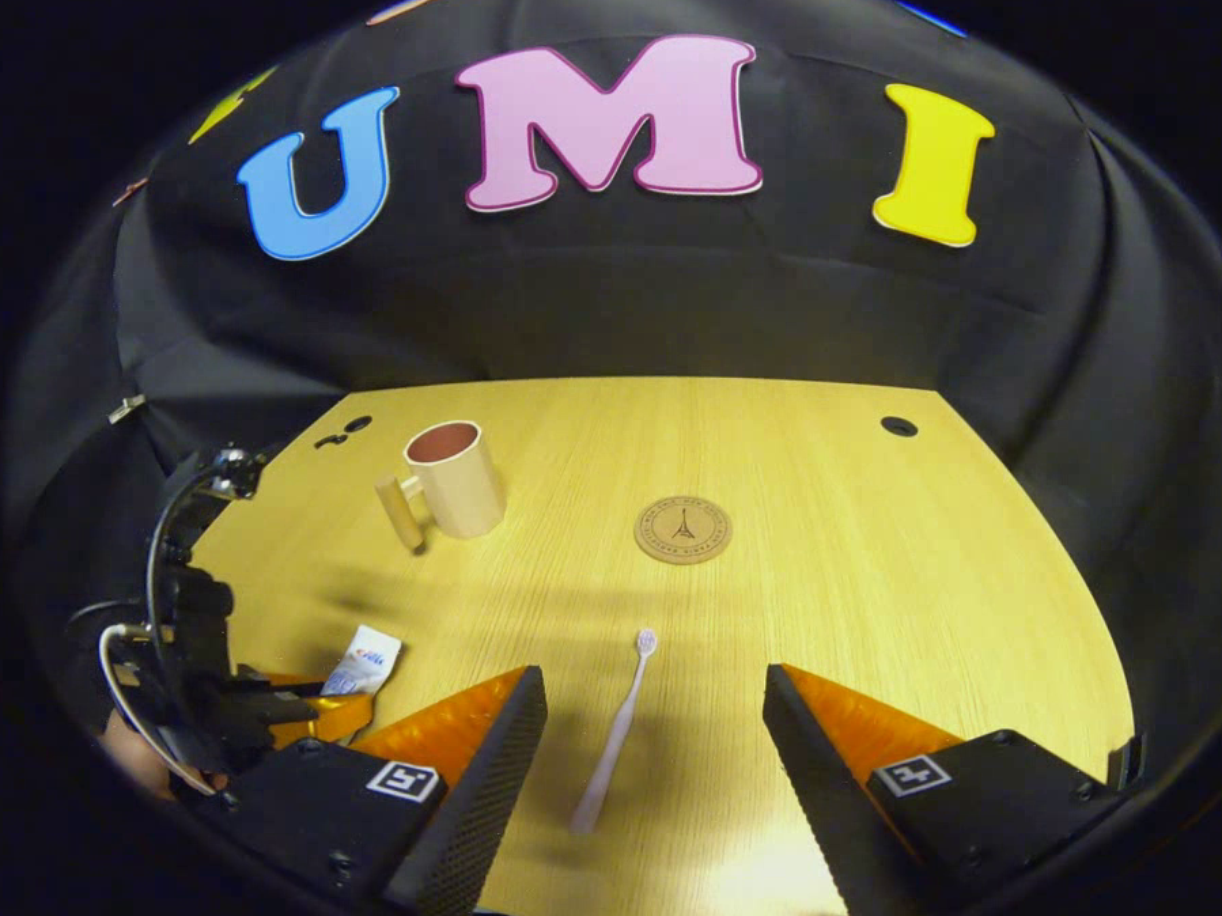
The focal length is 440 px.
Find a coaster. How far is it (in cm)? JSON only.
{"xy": [684, 523], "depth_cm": 42.2}
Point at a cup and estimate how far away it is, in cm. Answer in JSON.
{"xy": [454, 479], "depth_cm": 37.3}
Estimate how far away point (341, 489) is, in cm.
49.0
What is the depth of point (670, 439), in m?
0.545
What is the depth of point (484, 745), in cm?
9.1
